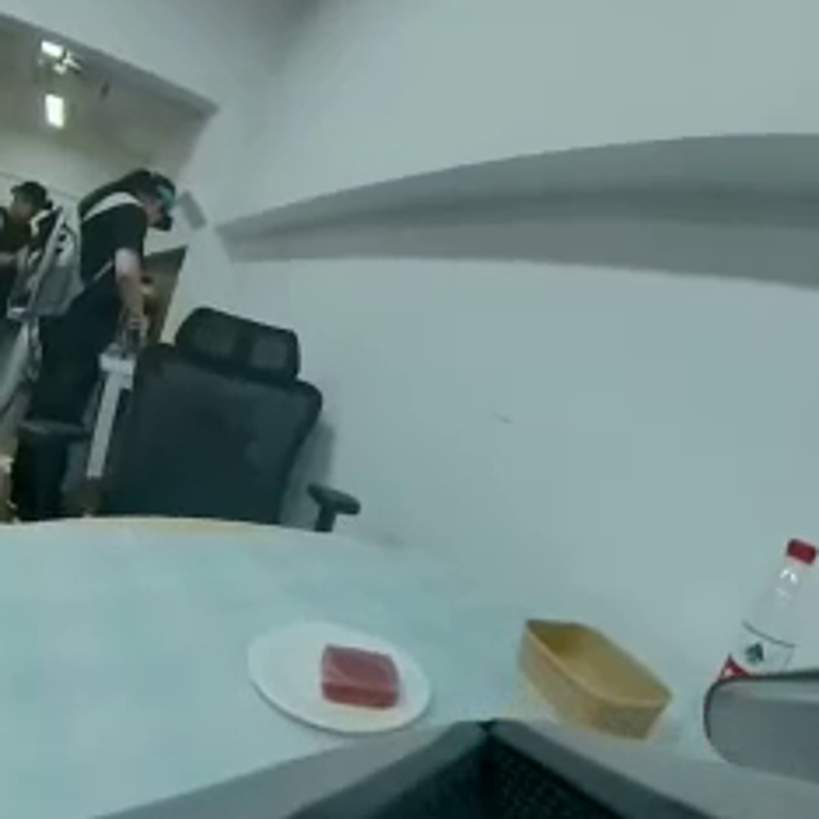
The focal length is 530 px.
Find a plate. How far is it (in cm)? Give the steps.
Pixel: (285, 663)
Opposite edges: (251, 657), (428, 701)
Apparent size = sqrt((428 - 251)**2 + (701 - 657)**2) = 182 px
Physical size ~ 15.2 cm
Depth = focal length * physical size / apparent size = 530 * 15.2 / 182 = 44.3 cm
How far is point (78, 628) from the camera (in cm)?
35.5
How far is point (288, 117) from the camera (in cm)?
199.2
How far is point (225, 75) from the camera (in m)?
2.373
